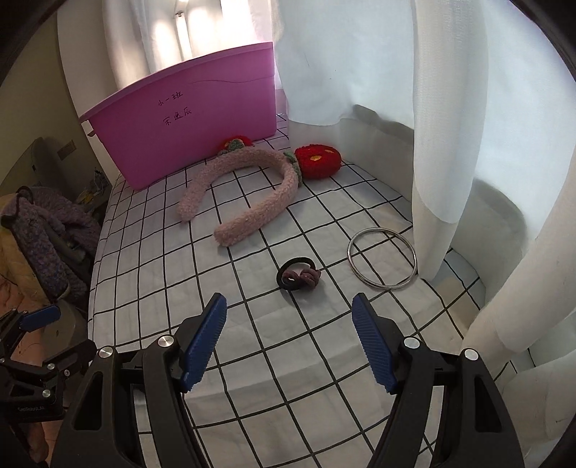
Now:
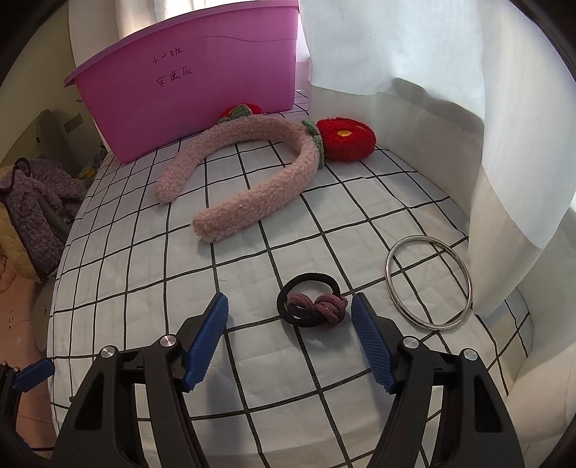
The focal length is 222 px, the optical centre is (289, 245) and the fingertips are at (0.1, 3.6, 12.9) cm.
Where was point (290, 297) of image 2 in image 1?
[284, 273]
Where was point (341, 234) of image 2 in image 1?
[316, 232]
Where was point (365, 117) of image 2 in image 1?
[332, 141]
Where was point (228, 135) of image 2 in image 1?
[227, 164]
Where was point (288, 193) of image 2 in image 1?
[277, 208]
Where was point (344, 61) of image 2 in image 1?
[312, 99]
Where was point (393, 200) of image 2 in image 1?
[354, 204]
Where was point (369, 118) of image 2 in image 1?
[335, 141]
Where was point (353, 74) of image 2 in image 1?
[319, 109]
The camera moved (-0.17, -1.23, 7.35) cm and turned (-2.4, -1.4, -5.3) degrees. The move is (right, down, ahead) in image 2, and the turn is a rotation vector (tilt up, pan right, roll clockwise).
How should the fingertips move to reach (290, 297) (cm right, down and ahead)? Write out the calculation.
Same point in image 1: (284, 273)
Lens distortion: small
Corrected for the turn = (284, 273) rotated by (2.4, 1.4, 5.3) degrees = (287, 263)
Disparity in y = 263 − 297 = -34 px
Pixels from centre = 263 − 245 = 18 px
Depth = (focal length × move down − pixels from centre × move ahead) / disparity = (222 × (-1.23) − 18 × 7.35) / (-34) = (-273.06 − 132.3) / (-34) = -405.36 / (-34) = 11.9 cm
Right of the camera = (x − centre x) × depth / focal length = (290 − 289) × 11.9 / 222 = 0.1 cm
Down from the camera = (y − centre y) × depth / focal length = (297 − 245) × 11.9 / 222 = 2.8 cm
From the fingertips = (right, down, depth) − fingertips = (0.1, 2.8, 11.9) − (0.1, 3.6, 12.9) = (0.0, -0.8, -1.0) cm
If I closed now, would that point be between the fingertips? maybe
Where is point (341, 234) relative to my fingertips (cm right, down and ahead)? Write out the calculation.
Same point in image 1: (316, 232)
Lens distortion: small
Corrected for the turn = (316, 232) rotated by (2.4, 1.4, 5.3) degrees = (323, 225)
Disparity in x = 323 − 341 = -18 px
Pixels from centre = 323 − 289 = 34 px
Depth = (focal length × move right − pixels from centre × move ahead) / disparity = (222 × (-0.17) − 34 × 7.35) / (-18) = (-37.74 − 249.9) / (-18) = -287.64 / (-18) = 16.0 cm
Right of the camera = (x − centre x) × depth / focal length = (341 − 289) × 16.0 / 222 = 3.7 cm
Down from the camera = (y − centre y) × depth / focal length = (234 − 245) × 16.0 / 222 = -0.8 cm
From the fingertips = (right, down, depth) − fingertips = (3.7, -0.8, 16.0) − (0.1, 3.6, 12.9) = (3.6, -4.4, 3.1) cm
If I closed now, would that point be between the fingertips? no
